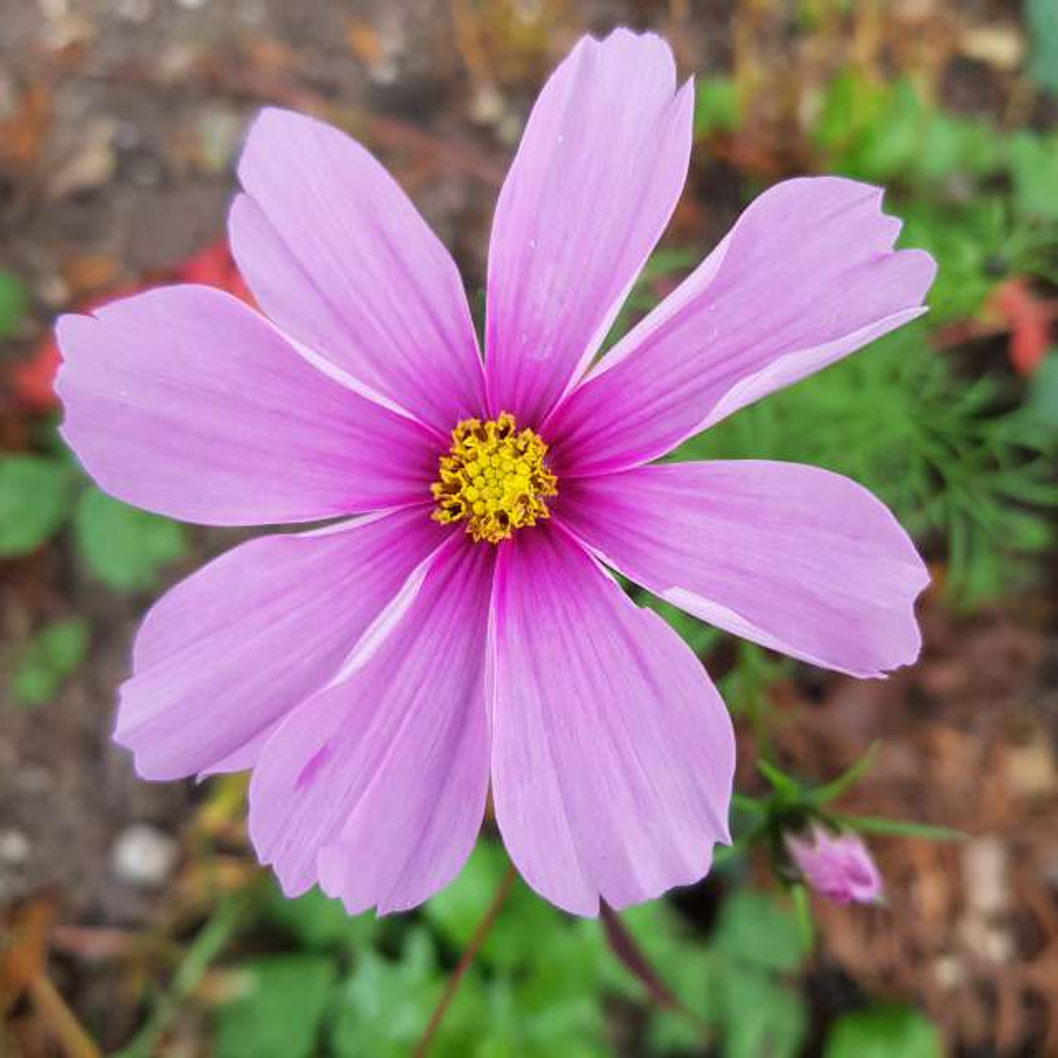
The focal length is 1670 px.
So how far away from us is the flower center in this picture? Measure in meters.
0.153

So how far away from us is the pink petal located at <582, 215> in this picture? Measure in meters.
0.147

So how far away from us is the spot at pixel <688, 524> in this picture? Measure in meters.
0.148

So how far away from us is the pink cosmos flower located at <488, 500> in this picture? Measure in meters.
0.153

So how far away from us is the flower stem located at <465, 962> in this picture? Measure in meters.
0.173

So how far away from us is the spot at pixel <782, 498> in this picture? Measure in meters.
0.144

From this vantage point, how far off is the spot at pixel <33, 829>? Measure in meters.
0.257

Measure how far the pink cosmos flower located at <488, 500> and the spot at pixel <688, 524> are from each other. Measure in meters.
0.019

